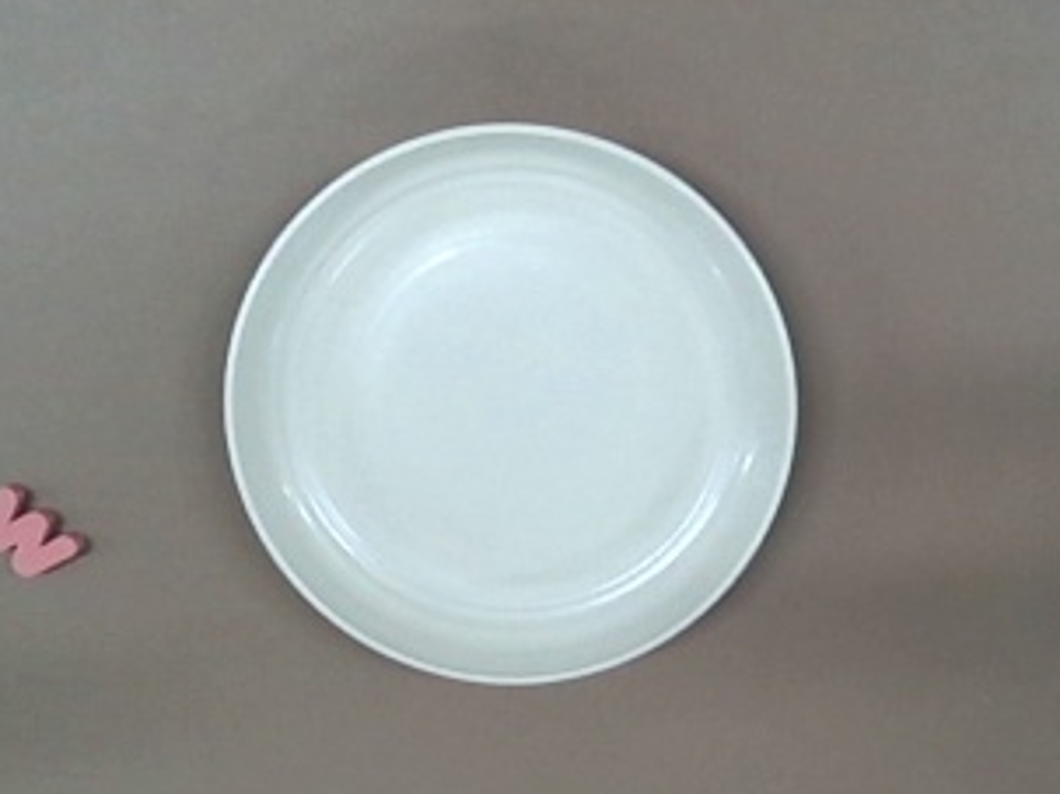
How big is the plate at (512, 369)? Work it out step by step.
Real span ≈ 19.9 cm
Edges: (310, 203), (711, 604)
Span in pixels = √((711 − 310)² + (604 − 203)²) = 567 px
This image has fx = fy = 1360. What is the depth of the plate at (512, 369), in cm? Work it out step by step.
Depth = focal length × real span ÷ span in pixels = 1360 × 19.9 ÷ 567 = 47.7 cm
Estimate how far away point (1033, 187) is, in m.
0.48
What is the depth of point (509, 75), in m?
0.48
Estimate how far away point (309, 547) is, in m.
0.49
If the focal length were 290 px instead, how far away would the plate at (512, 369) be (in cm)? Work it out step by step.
Depth = focal length × real span ÷ span in pixels = 290 × 19.9 ÷ 567 = 10.2 cm
